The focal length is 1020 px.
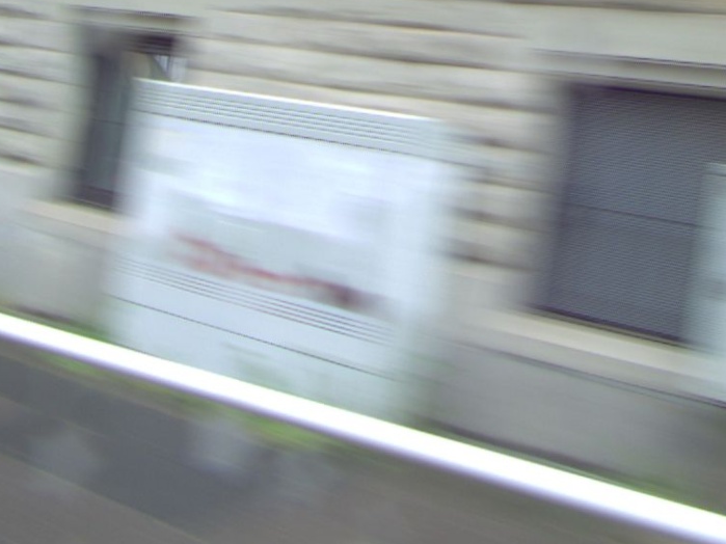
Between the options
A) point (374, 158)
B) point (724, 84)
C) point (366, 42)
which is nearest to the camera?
point (724, 84)

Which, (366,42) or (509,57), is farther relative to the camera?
(366,42)

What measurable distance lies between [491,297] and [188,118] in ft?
6.45

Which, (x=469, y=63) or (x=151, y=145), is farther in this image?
(x=151, y=145)

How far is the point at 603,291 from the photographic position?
5321mm

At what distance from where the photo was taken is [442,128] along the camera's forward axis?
555 centimetres

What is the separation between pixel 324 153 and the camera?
17.4 feet

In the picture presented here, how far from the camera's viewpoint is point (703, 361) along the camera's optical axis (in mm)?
4978

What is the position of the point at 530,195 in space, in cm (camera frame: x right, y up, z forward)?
(90, 39, 543)

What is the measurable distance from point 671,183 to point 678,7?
0.87 m

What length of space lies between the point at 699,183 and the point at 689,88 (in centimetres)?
49

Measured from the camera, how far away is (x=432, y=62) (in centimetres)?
557

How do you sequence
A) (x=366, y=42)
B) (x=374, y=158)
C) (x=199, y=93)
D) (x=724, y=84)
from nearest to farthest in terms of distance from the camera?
(x=724, y=84) < (x=374, y=158) < (x=366, y=42) < (x=199, y=93)

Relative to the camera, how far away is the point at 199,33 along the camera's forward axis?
258 inches

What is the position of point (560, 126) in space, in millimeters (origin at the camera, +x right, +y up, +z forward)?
(1075, 767, 5498)

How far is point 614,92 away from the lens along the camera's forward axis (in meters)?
5.14

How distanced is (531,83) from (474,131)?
0.39m

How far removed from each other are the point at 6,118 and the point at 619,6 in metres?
4.63

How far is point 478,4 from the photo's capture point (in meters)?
5.43

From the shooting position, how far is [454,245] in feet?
17.9

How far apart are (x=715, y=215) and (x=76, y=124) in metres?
4.59

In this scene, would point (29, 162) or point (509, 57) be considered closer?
point (509, 57)

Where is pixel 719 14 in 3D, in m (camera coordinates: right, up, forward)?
(1.71, 1.18, 4.76)
